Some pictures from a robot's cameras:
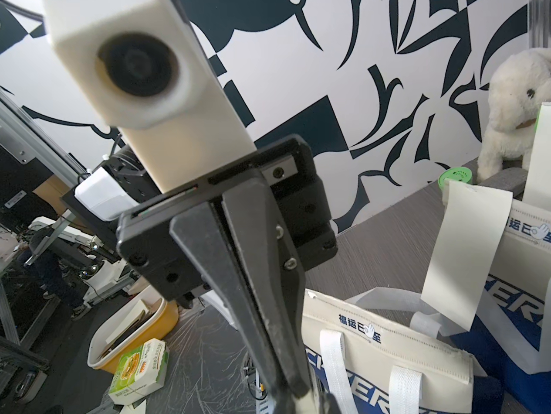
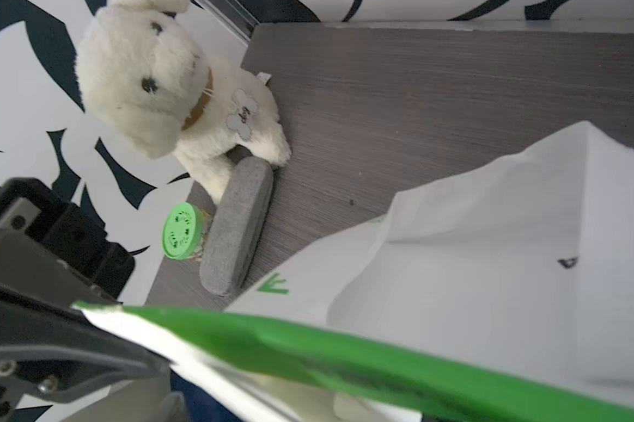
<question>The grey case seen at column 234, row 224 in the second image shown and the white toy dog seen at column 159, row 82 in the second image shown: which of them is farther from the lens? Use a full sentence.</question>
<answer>Measured from the camera, the farther of the grey case seen at column 234, row 224 in the second image shown and the white toy dog seen at column 159, row 82 in the second image shown is the grey case.</answer>
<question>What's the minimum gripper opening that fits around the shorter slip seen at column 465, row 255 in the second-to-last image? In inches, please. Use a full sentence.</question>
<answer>The span of the shorter slip seen at column 465, row 255 in the second-to-last image from edge to edge is 2.5 inches.</answer>
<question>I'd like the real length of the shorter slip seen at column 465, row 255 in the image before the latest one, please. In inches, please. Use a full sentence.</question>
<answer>Measured end to end, the shorter slip seen at column 465, row 255 in the image before the latest one is approximately 5.4 inches.</answer>
